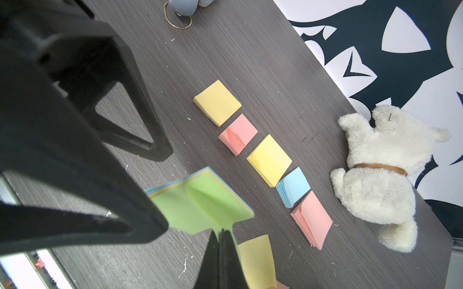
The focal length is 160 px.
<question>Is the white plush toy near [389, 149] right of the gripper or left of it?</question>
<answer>right</answer>
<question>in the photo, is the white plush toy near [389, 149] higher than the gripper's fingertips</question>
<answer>yes</answer>
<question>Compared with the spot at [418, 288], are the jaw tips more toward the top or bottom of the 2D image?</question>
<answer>top</answer>
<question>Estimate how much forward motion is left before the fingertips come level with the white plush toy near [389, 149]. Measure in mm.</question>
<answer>230 millimeters</answer>
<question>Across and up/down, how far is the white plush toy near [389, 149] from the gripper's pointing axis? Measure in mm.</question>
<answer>336 millimeters right / 65 millimeters down</answer>
